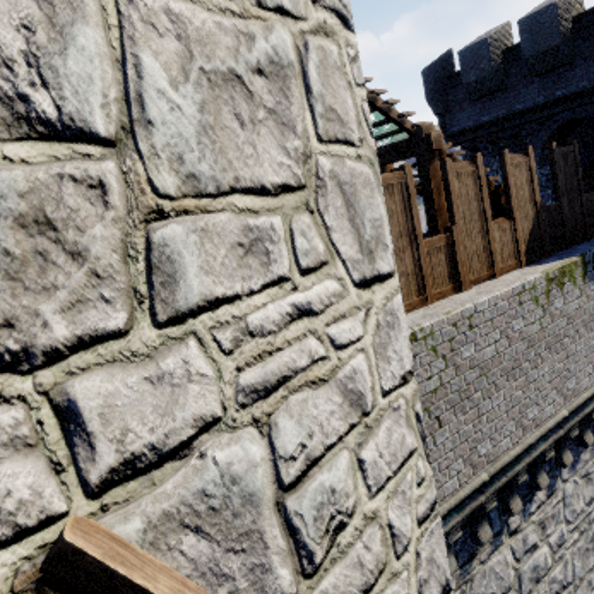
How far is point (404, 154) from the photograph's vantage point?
10.5 m

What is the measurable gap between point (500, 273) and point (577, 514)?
5.30 metres

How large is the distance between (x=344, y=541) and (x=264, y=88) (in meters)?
2.14

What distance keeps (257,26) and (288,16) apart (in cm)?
31

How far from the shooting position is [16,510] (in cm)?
133

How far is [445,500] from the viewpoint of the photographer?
25.9ft

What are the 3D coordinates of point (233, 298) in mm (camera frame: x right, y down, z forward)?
(-258, 4, 2128)

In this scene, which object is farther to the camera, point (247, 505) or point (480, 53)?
point (480, 53)

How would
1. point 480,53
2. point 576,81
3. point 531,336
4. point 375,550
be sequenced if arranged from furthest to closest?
point 480,53, point 576,81, point 531,336, point 375,550

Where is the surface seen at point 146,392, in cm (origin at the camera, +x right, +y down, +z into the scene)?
(-49, 31, 172)

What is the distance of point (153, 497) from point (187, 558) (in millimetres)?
273

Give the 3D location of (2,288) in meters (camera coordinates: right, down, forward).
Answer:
(-0.77, -0.02, 1.34)

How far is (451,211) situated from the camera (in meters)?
9.36

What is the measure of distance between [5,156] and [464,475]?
8048mm

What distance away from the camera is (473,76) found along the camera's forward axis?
2000 cm

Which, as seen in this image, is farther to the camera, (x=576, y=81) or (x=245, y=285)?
(x=576, y=81)

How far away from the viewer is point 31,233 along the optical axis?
142cm

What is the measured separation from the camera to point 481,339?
862 cm

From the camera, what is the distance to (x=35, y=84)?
1.47 metres

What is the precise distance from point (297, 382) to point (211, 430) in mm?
584

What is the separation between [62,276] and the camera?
149cm

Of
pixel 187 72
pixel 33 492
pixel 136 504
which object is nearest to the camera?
pixel 33 492

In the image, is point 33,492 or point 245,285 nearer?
point 33,492
